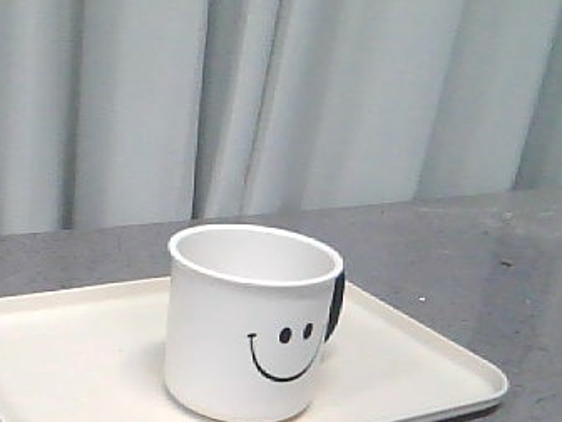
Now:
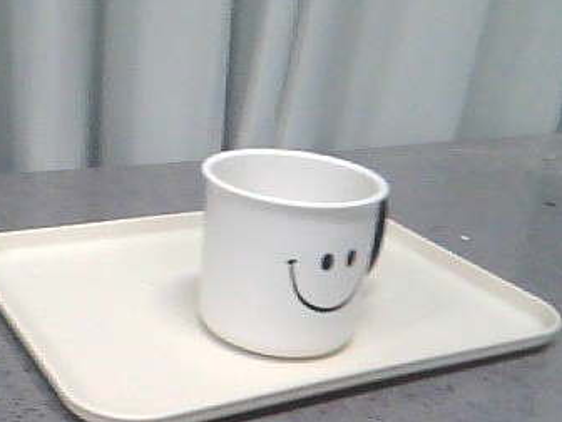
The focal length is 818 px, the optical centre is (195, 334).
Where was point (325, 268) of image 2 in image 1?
[283, 341]
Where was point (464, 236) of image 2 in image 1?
[421, 298]
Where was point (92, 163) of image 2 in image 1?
[66, 225]
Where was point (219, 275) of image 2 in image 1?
[181, 347]
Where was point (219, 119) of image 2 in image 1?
[190, 178]
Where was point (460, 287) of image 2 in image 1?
[416, 350]
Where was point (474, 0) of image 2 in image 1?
[430, 67]
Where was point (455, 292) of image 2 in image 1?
[411, 355]
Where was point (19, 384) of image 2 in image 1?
out of view
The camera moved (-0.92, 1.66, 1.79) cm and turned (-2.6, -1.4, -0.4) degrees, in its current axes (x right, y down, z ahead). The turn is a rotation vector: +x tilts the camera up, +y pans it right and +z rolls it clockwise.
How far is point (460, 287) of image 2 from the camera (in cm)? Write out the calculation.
Same point in image 1: (416, 350)
Lens distortion: small
With the camera's turn undone = (416, 350) rotated by (2.6, 1.4, 0.4) degrees = (438, 314)
Parallax in y = 314 - 287 = 27 px
Pixels from centre = 314 - 334 = -20 px
Depth = (focal length * move down - pixels from centre * move ahead) / parallax = (818 * 1.66 - (-20) * 1.79) / 27 = (1357.88 - (-35.8)) / 27 = 1393.68 / 27 = 51.6 cm
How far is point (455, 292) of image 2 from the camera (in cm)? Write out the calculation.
Same point in image 1: (411, 355)
Lens distortion: small
With the camera's turn undone = (411, 355) rotated by (2.6, 1.4, 0.4) degrees = (432, 319)
Parallax in y = 319 - 292 = 27 px
Pixels from centre = 319 - 334 = -15 px
Depth = (focal length * move down - pixels from centre * move ahead) / parallax = (818 * 1.66 - (-15) * 1.79) / 27 = (1357.88 - (-26.85)) / 27 = 1384.73 / 27 = 51.3 cm
